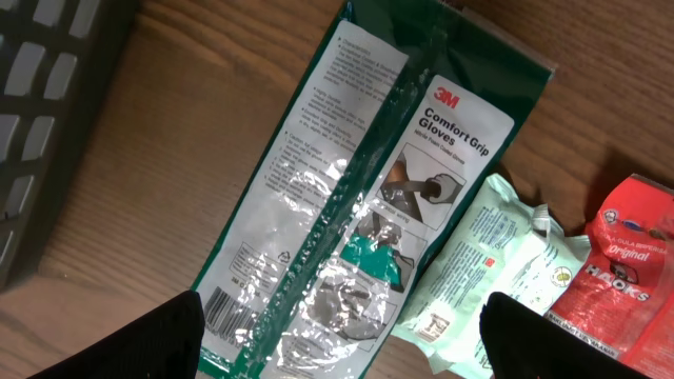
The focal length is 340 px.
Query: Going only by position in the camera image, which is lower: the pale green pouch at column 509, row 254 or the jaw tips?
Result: the jaw tips
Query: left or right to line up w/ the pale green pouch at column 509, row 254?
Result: right
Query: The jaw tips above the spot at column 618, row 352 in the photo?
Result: yes
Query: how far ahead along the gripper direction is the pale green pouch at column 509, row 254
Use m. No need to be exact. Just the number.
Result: 0.10
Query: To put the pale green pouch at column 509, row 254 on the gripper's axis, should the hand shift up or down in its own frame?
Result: down
